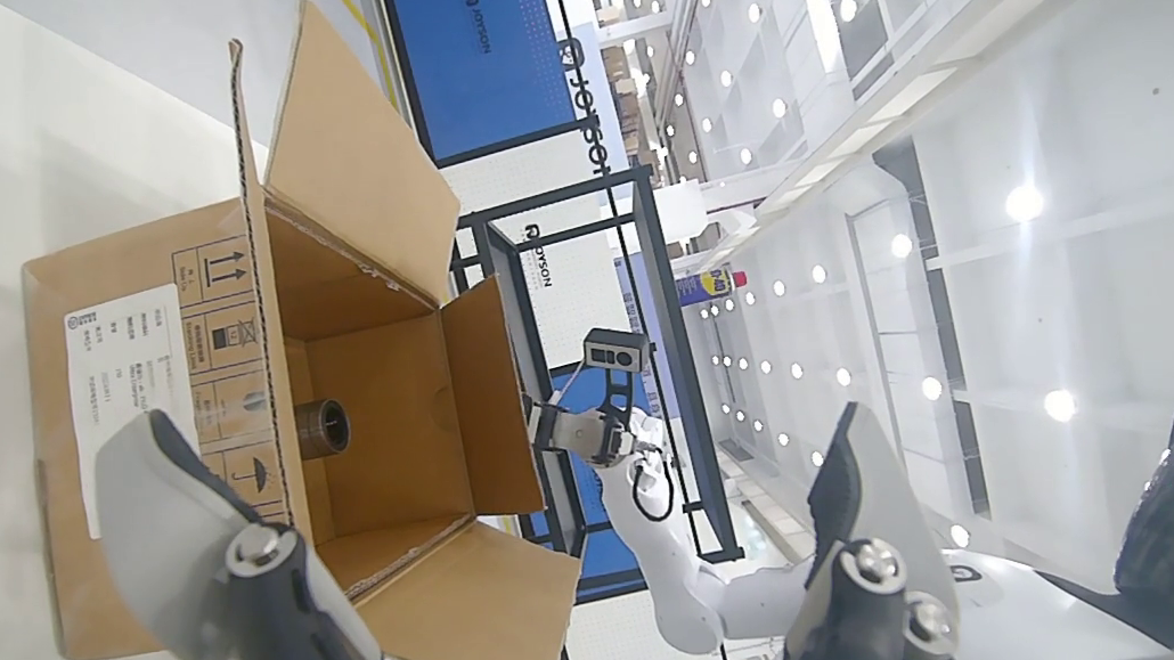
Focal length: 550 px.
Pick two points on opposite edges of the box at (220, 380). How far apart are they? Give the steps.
Physical span ≈ 34.7 cm
Opposite edges: (34, 403), (509, 346)
Span in the image = sqrt((509 - 34)^2 + (403 - 346)^2) = 478 px
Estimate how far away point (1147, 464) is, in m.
3.533
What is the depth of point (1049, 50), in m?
3.512
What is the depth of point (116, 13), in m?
1.224
